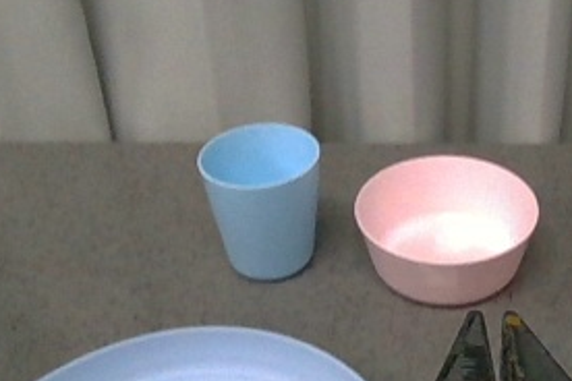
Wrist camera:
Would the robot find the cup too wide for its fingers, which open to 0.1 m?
Nope

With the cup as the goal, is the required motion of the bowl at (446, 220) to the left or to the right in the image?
Left

